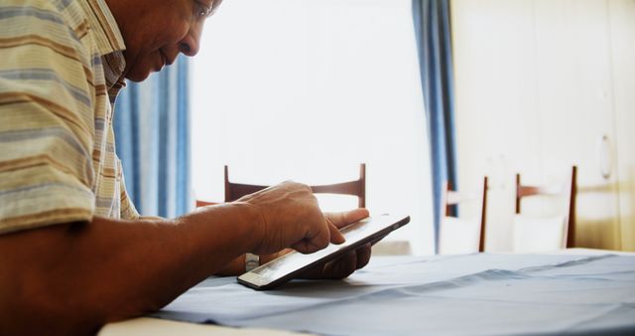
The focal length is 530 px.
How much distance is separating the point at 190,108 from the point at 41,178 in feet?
9.47

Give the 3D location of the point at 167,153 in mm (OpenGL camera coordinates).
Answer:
(-919, 88, -3217)

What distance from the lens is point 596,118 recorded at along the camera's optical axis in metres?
2.34

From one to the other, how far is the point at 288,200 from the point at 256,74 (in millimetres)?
2920

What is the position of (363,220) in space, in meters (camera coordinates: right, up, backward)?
(0.08, -0.09, -0.94)

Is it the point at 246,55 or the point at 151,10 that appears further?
the point at 246,55

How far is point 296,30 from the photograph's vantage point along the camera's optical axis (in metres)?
3.62

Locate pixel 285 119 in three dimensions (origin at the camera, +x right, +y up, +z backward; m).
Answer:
(-0.22, 0.33, -3.56)

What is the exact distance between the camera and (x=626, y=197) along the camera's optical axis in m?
2.18

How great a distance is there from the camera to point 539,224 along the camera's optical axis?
96.9 inches

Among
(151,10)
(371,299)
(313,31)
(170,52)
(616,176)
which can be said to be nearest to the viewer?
(371,299)

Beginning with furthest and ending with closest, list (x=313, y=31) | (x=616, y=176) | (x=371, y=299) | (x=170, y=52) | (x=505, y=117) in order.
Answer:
(x=313, y=31) → (x=505, y=117) → (x=616, y=176) → (x=170, y=52) → (x=371, y=299)

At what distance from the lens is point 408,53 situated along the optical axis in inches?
154

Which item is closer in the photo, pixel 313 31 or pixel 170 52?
pixel 170 52

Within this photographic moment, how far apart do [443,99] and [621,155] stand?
6.03 feet

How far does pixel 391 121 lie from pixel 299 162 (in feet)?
2.59

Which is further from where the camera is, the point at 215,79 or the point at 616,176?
the point at 215,79

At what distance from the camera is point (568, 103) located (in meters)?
2.54

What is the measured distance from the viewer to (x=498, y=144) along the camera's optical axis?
10.4ft

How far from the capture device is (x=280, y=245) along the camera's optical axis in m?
0.66

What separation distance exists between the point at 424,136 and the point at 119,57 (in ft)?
10.7

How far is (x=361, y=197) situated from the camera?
208 cm

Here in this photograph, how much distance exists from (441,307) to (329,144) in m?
3.12
